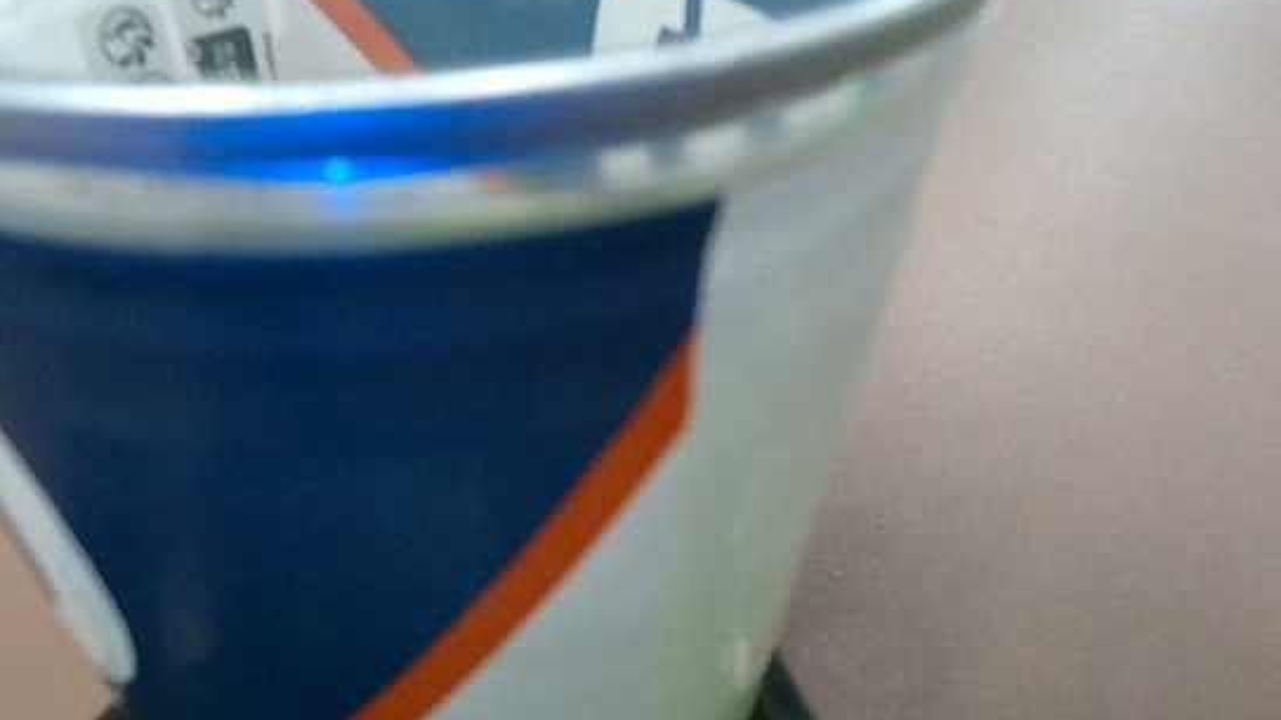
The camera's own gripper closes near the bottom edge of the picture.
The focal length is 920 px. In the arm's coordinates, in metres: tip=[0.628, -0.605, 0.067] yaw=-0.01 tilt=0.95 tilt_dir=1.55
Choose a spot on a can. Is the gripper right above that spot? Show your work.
Can: pixel (385, 442)
Spot straight below the gripper: (476, 700)
Offset right in the picture ≈ -0.005 m
Offset up in the picture ≈ -0.016 m (as if seen from straight overhead; perspective puts the point's pixel above the landing spot)
Picture right, in the arm's axes = (cos(yaw), sin(yaw)) = (cos(-0.01), sin(-0.01)) = (1.000, -0.010)
Picture up, in the arm's axes = (-sin(yaw), cos(yaw)) = (0.010, 1.000)
Move = offset right * picture right + offset up * picture up = -0.005 * (1.000, -0.010) + (-0.016) * (0.010, 1.000) = (-0.005, -0.016) m
Goal = tip + move = (0.628, -0.605) + (-0.005, -0.016) = (0.623, -0.621) m
Distance to move = sqrt((-0.005)^2 + (-0.016)^2) = 0.017 m
Lined up (within 0.02 m)? 0.017 < 0.02, so yes
